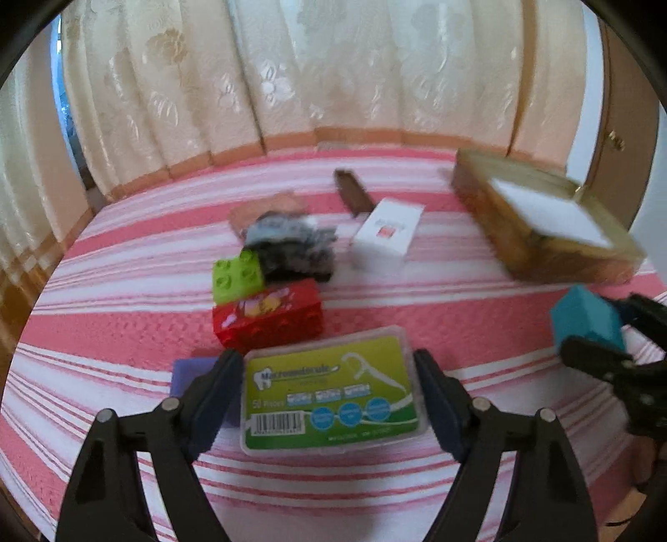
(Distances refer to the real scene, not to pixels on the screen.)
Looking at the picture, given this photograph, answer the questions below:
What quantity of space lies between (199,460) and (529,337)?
23.5 cm

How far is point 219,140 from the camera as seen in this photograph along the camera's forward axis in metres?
0.36

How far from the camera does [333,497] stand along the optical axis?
0.308ft

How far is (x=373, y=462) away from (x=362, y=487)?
0.60 inches

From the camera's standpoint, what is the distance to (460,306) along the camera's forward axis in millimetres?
169

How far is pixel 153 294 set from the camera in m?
0.19

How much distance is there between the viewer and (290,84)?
30.1 cm

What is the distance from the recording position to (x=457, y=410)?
0.227 ft

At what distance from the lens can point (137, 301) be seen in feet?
0.62

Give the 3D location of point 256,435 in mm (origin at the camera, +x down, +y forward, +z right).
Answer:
(62, 89, -29)

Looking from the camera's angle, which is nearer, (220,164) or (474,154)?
(474,154)

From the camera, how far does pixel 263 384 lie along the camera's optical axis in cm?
10.4

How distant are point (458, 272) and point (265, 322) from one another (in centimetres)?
15.7

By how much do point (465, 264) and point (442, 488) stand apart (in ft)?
0.57

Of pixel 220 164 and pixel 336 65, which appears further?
pixel 220 164

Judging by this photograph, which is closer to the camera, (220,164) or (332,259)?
(332,259)

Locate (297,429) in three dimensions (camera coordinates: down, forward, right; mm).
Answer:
(57, 88, -11)

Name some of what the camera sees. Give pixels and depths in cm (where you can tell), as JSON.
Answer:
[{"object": "striped cloth", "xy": [459, 300], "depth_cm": 17.2}, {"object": "green floss box", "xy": [332, 400], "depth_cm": 9.4}, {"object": "green brick", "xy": [238, 277], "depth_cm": 14.7}, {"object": "gold tin", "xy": [546, 225]}, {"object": "red brick", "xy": [269, 319], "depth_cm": 13.6}]
